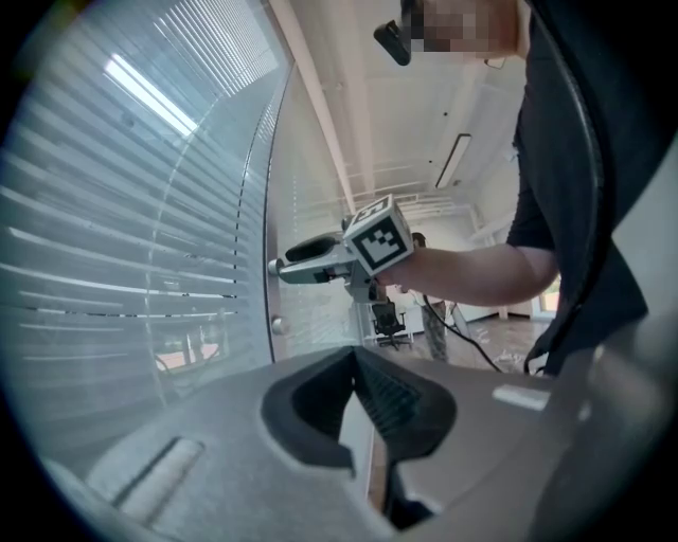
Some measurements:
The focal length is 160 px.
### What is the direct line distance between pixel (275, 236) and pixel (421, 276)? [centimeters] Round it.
Around 26 cm.

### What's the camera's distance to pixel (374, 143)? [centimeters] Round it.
Around 205 cm.

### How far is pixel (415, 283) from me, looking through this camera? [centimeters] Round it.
Around 23 cm.

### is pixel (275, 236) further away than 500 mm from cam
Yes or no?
No.

